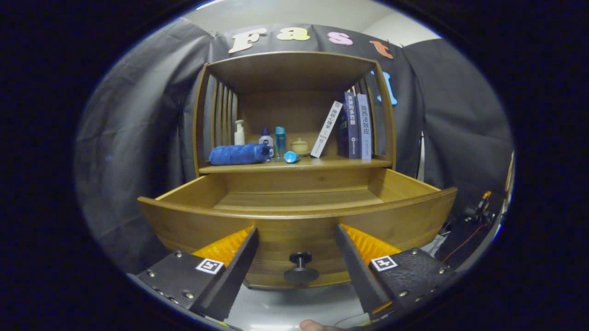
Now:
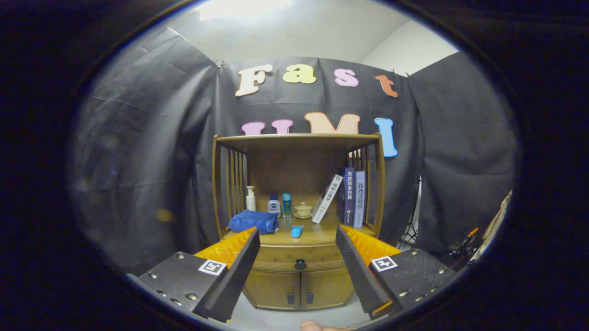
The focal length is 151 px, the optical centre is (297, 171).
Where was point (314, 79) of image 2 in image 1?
[307, 37]
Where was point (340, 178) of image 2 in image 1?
[340, 105]
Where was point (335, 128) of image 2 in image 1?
hidden
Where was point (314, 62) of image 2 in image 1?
[308, 26]
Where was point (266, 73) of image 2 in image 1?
[260, 34]
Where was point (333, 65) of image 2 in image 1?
[327, 30]
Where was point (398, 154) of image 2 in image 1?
[398, 103]
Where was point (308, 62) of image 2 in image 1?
[302, 26]
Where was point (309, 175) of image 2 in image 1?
[305, 114]
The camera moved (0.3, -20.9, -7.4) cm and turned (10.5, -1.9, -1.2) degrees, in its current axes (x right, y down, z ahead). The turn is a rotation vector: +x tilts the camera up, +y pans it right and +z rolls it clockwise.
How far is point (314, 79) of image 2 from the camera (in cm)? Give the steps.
In image 1: (307, 37)
Lens distortion: too large to triangulate
Depth ≈ 87.9 cm
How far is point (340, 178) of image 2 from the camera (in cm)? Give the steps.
In image 1: (340, 105)
Lens distortion: too large to triangulate
Depth ≈ 60.0 cm
